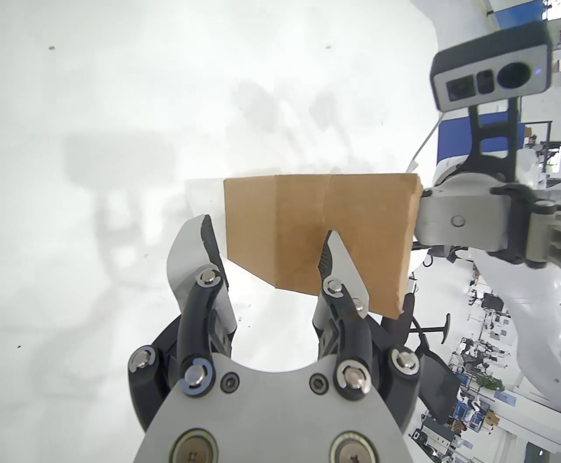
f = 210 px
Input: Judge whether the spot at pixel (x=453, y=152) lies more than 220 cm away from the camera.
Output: Nope
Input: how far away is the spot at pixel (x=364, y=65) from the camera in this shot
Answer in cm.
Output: Around 29.7 cm.
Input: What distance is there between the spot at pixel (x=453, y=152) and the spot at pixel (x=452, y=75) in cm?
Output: approx 139.3 cm
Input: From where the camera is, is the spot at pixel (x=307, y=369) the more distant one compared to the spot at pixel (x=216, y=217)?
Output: Nope
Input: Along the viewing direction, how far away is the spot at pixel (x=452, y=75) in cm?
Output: It's roughly 12.5 cm from the lens.
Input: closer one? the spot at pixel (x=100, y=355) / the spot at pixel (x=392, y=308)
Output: I'd say the spot at pixel (x=392, y=308).
